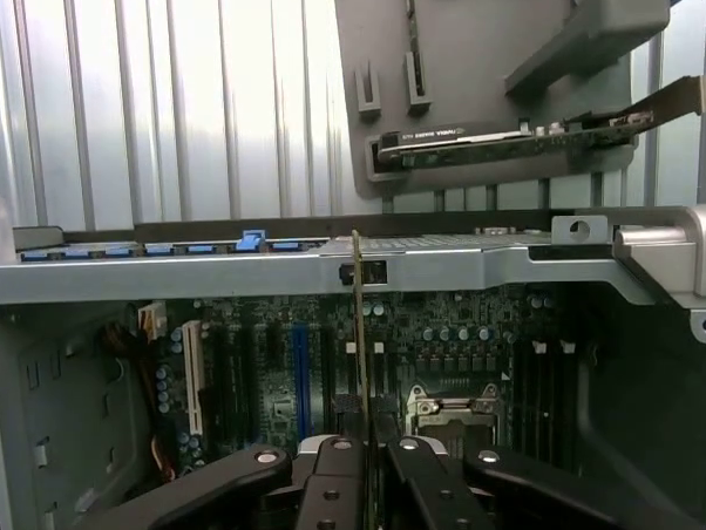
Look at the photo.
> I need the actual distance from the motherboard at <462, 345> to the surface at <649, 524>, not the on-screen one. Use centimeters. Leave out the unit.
27.5
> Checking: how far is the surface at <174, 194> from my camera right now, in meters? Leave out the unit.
0.360
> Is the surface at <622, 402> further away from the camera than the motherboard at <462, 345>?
no
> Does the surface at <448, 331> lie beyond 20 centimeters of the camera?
yes
